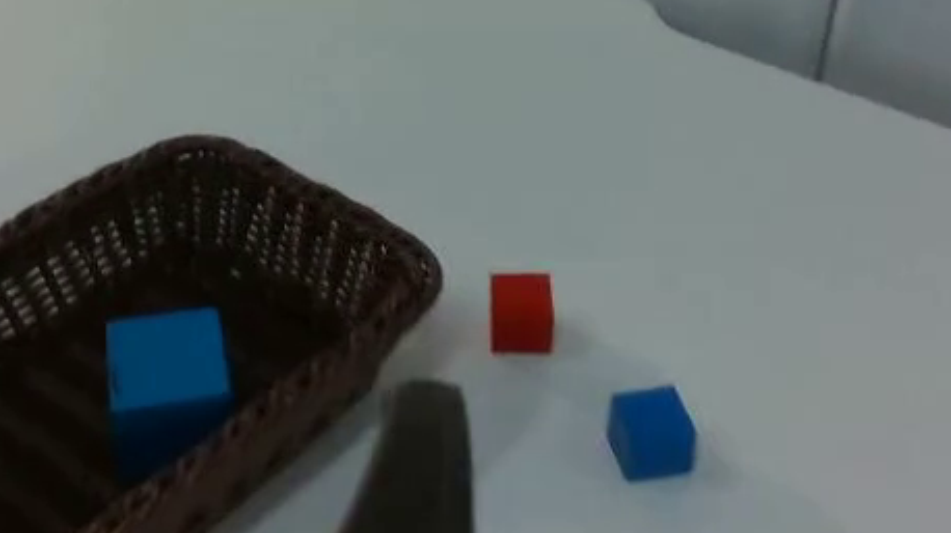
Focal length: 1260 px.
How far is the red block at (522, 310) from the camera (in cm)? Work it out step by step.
Physical span ≈ 3.7 cm
Edges: (522, 274), (522, 351)
Span in the image = 351 - 274 = 77 px
Depth = focal length * physical span / span in the image = 1260 * 3.7 / 77 = 60.5 cm
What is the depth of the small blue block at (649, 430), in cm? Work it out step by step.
Physical span ≈ 3.7 cm
Edges: (644, 391), (657, 477)
Span in the image = sqrt((657 - 644)^2 + (477 - 391)^2) = 87 px
Depth = focal length * physical span / span in the image = 1260 * 3.7 / 87 = 53.6 cm
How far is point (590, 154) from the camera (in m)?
0.75
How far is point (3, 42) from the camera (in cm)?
87.3
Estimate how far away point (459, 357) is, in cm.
61.1
